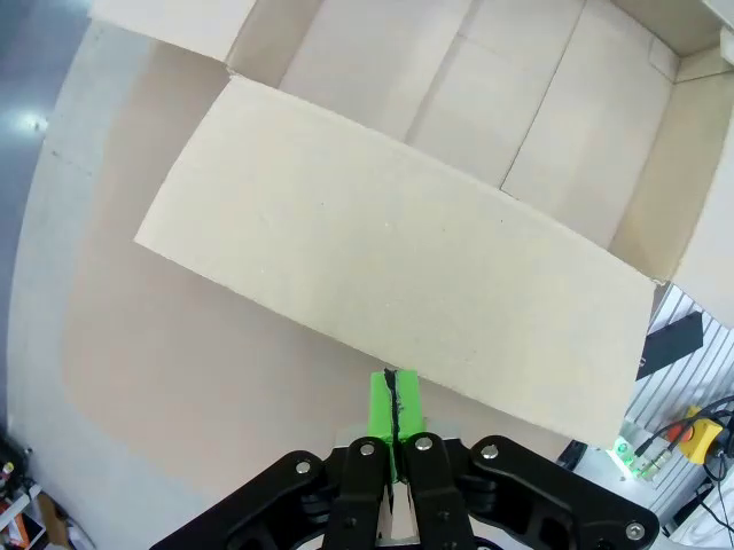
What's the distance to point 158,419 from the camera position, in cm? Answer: 43.3 centimeters
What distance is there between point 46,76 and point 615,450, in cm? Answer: 213.0 centimeters
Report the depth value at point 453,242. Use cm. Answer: 24.5 centimeters
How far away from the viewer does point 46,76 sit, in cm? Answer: 118.7 centimeters
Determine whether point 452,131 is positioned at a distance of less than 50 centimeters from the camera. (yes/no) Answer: Yes
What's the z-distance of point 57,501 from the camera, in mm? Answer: 1649 millimeters
